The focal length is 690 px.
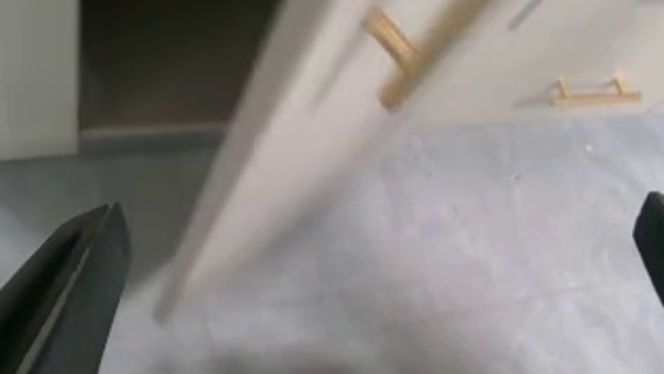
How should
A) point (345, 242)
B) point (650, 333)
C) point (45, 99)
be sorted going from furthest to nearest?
1. point (650, 333)
2. point (345, 242)
3. point (45, 99)

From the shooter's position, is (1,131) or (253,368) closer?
(1,131)

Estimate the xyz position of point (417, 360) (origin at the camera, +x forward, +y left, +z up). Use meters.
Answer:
(0.832, -0.105, -0.215)

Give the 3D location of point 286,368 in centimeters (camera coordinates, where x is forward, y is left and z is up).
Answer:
(77.3, 5.2, -20.9)

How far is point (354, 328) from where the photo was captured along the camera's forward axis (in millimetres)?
819

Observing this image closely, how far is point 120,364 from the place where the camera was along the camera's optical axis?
71.5 cm

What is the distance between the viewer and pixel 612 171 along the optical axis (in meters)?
1.096

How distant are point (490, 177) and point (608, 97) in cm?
19.0

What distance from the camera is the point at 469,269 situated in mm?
911

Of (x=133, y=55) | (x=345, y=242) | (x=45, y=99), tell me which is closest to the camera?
(x=45, y=99)

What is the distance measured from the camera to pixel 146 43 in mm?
724

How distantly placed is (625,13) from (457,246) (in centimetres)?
34.8

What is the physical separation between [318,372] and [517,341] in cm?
28.7

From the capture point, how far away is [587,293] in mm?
970

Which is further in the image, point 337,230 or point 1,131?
point 337,230

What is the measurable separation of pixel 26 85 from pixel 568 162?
0.803 metres

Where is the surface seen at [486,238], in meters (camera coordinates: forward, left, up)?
(0.945, -0.214, -0.072)

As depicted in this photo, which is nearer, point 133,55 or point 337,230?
point 133,55

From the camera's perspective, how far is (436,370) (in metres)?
0.836

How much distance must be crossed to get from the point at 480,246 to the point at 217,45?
441mm

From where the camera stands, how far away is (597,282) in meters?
0.986

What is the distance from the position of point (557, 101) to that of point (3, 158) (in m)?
0.691

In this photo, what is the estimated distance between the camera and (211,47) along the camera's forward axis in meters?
0.749
